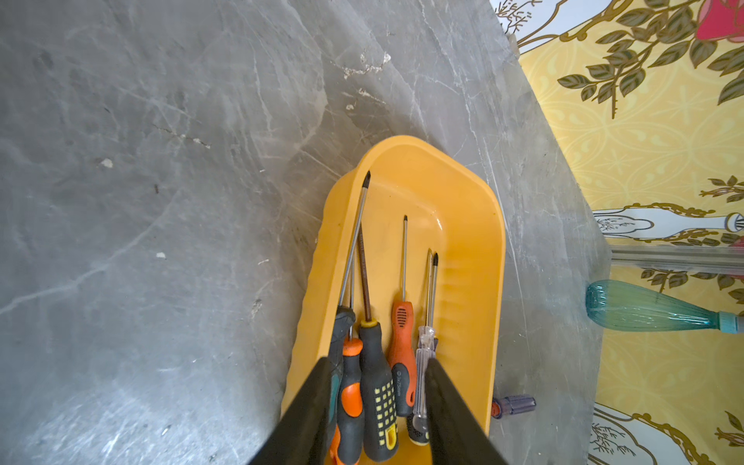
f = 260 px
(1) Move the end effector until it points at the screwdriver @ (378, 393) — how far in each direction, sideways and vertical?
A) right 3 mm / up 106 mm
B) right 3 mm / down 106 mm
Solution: B
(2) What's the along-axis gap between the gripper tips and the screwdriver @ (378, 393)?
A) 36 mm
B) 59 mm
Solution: B
